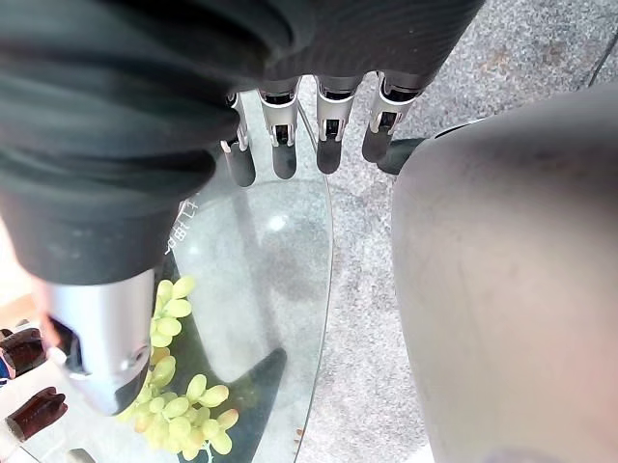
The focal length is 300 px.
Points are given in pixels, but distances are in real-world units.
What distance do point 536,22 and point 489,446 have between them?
771 millimetres

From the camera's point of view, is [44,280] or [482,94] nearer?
[44,280]

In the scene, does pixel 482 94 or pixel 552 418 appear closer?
pixel 552 418

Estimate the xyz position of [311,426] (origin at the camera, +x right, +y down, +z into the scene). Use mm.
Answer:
(49, 533, 912)

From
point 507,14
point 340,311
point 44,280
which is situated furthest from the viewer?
point 340,311

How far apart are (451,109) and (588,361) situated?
0.686 meters

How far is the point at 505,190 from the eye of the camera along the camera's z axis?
2.55 inches

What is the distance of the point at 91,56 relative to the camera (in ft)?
0.115

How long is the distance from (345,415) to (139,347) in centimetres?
92.7

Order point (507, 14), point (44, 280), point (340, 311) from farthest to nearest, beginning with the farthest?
point (340, 311)
point (507, 14)
point (44, 280)

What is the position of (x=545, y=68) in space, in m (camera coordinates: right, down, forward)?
(0.460, -0.330, 0.559)

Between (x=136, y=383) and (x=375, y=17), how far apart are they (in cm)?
11.0

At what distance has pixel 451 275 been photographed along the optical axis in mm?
76

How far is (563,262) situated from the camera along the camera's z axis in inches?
2.47

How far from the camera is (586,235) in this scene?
6.2cm

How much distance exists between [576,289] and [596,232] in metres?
0.012

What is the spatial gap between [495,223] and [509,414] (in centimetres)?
4.5

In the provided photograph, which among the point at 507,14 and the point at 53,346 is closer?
the point at 53,346

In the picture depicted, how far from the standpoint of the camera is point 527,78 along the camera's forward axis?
0.570m

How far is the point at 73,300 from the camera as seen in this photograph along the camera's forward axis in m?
0.056

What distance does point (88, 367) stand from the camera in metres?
0.066

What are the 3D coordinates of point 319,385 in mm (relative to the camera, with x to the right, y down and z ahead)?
(68, 388, 860)

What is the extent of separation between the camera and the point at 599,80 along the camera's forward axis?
53.4 centimetres
